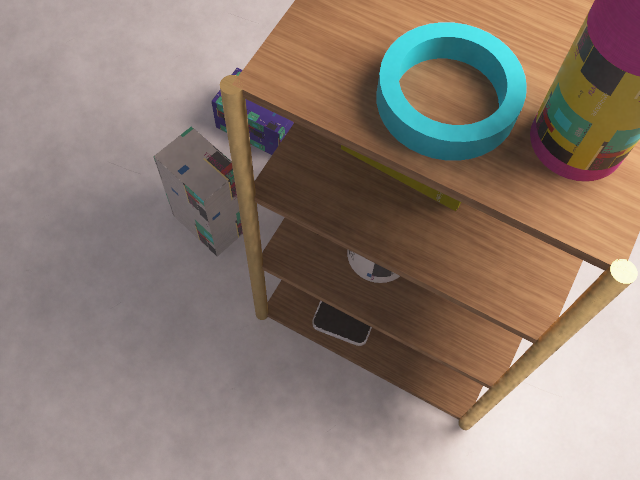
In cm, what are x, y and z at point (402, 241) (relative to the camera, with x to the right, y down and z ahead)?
(7.5, 0.1, 66.1)

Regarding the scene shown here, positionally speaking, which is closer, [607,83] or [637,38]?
[637,38]

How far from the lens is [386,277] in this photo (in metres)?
0.80

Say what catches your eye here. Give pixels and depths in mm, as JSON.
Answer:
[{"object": "box", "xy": [201, 189], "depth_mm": 876}]

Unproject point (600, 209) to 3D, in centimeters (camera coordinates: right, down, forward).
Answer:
(19.0, -2.1, 49.5)

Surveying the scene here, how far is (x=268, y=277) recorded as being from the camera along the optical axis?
100.5 cm

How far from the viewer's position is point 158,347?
3.144 feet

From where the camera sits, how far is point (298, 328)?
3.164ft

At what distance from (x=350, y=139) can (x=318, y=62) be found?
0.07 m

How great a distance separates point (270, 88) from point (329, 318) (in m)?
0.48

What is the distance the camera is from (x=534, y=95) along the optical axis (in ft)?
1.75

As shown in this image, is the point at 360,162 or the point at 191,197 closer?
the point at 360,162

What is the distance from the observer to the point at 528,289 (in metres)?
0.65

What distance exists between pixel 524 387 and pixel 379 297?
27.4cm

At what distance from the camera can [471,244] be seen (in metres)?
0.66

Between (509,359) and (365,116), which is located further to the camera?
(509,359)

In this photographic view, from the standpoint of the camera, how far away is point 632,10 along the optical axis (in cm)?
38.1

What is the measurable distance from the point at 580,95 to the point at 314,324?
58.0cm
